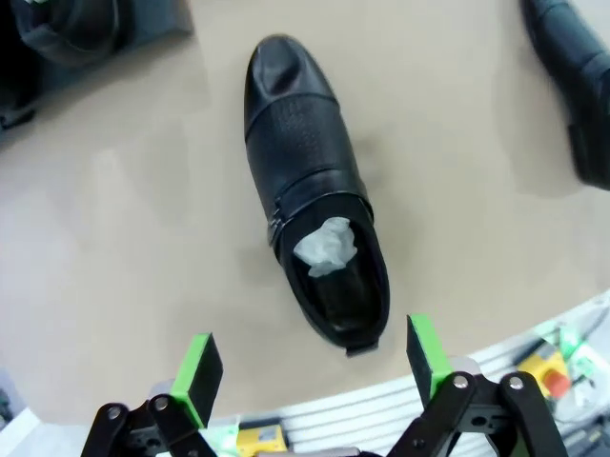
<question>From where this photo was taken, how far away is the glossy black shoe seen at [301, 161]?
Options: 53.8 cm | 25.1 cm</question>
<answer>25.1 cm</answer>
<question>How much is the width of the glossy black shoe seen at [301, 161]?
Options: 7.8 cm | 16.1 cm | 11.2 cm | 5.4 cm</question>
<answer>7.8 cm</answer>
